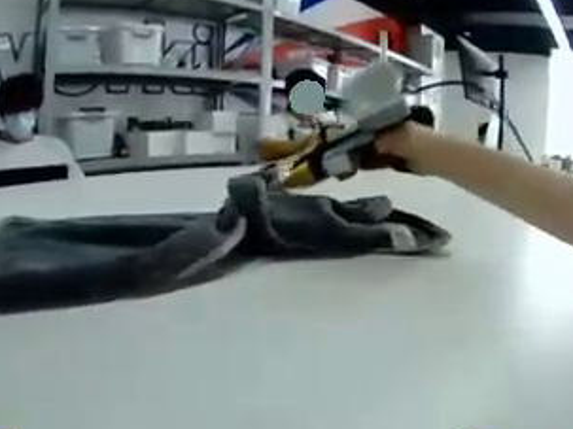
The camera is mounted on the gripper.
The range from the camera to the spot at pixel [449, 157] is 0.45 metres.
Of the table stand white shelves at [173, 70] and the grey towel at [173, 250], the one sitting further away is the table stand white shelves.
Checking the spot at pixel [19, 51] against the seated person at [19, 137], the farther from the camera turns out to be the spot at pixel [19, 51].
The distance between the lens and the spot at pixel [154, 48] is 2.11 metres.
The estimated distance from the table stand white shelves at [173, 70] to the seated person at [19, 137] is 1.04 metres.
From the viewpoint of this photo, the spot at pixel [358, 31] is 4.33 metres away.
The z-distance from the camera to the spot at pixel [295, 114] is 2.11 metres.
